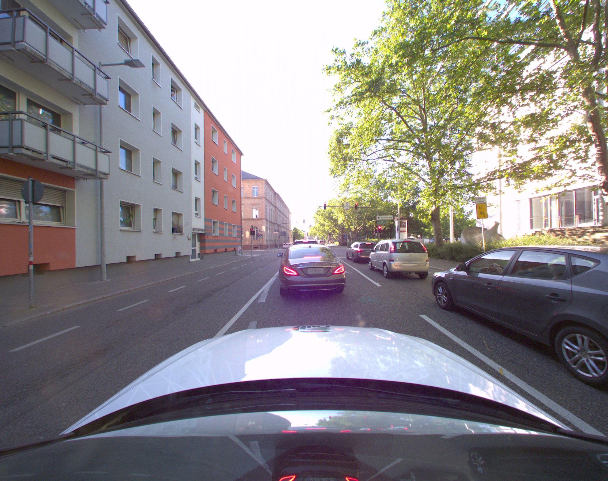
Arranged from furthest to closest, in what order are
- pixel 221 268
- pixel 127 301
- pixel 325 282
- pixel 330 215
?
pixel 330 215 → pixel 221 268 → pixel 127 301 → pixel 325 282

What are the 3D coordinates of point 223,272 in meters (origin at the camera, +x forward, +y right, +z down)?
(12.21, -4.55, 1.75)

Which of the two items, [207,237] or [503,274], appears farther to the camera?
[207,237]

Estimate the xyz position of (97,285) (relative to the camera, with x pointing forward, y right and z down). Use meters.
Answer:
(8.29, -7.68, 1.68)

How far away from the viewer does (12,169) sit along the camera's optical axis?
6.51m

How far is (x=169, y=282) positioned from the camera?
9.41m

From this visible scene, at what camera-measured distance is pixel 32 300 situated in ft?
20.7

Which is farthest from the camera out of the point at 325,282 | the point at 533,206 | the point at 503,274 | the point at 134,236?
the point at 533,206

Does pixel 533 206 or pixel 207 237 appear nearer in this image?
pixel 207 237

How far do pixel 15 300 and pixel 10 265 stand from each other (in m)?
1.02

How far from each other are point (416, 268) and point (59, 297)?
11.6 m

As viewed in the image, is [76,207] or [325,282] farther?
[76,207]

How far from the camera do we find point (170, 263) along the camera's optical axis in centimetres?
1396

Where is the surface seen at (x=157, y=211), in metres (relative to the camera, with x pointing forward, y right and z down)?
(13.02, -8.63, -1.55)

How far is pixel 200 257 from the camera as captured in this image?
60.2ft

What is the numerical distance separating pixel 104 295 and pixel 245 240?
38.2 metres

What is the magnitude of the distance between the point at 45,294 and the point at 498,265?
11.6m

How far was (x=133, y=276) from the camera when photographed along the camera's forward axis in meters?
10.3

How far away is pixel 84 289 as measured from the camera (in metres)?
7.64

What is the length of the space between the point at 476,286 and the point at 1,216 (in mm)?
12158

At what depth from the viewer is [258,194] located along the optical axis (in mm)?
44819

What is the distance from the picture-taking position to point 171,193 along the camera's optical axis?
1399cm

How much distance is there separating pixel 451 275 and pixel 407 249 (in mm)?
4841
